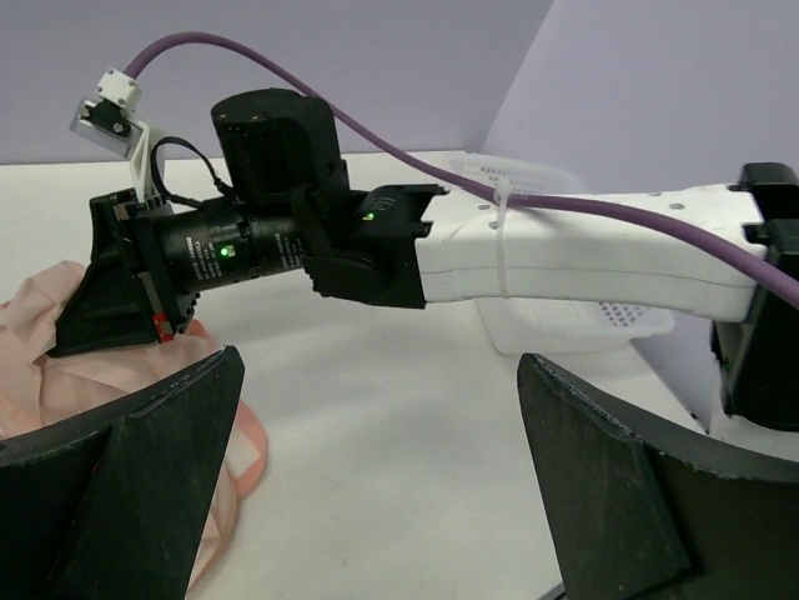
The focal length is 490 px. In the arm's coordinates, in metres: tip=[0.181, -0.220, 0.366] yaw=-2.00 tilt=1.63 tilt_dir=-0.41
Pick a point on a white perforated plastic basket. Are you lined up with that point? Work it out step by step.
White perforated plastic basket: at (522, 325)
Spot straight below the gripper: below the image
Error right in the image ≈ 0.245 m
Error up in the image ≈ 0.281 m
Image right, in the arm's axes = (cos(yaw), sin(yaw)) = (cos(-2.00), sin(-2.00)) = (-0.416, -0.909)
Image up, in the arm's axes = (-sin(yaw), cos(yaw)) = (0.909, -0.416)
Move = error right × image right + error up × image up = 0.245 × (-0.416, -0.909) + 0.281 × (0.909, -0.416) = (0.154, -0.340) m
New position = tip + move = (0.181, -0.220) + (0.154, -0.340) = (0.335, -0.560) m
Distance to move = √(0.154² + (-0.340)²) = 0.373 m
Lined up (within 0.02 m)? 0.373 ≥ 0.02, so no
